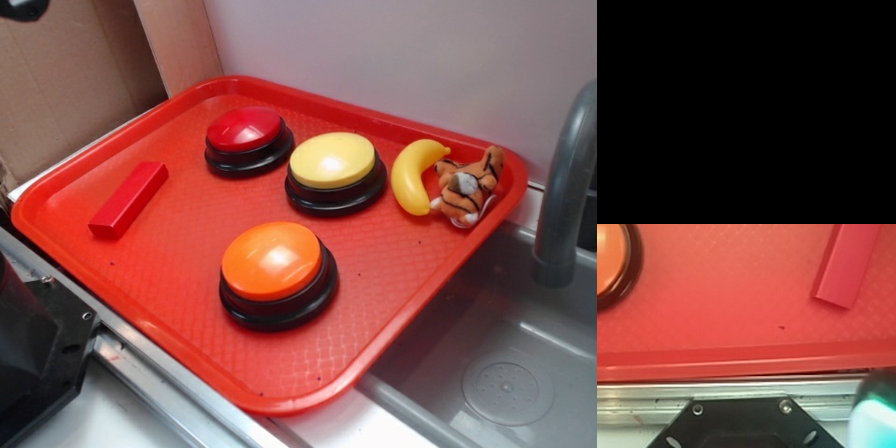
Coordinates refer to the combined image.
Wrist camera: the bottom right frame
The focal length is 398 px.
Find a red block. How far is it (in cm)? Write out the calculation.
Pixel: (853, 242)
Edge pixels: (835, 237), (872, 250)
Apparent span = √((872 - 835)² + (250 - 237)²) = 39 px
Physical span ≈ 3.0 cm
Distance from the camera = focal length × physical span / apparent span = 398 × 3.0 / 39 = 30.6 cm
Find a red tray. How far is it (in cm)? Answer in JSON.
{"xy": [714, 336], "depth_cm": 29.6}
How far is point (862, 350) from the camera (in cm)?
28.6
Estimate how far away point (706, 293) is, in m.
0.297
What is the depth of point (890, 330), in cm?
29.4
